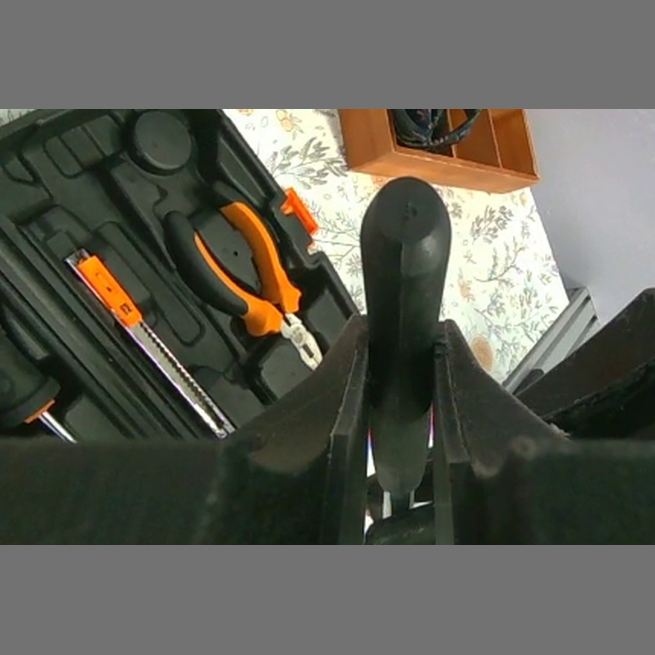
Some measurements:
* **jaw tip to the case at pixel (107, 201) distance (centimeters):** 22.9
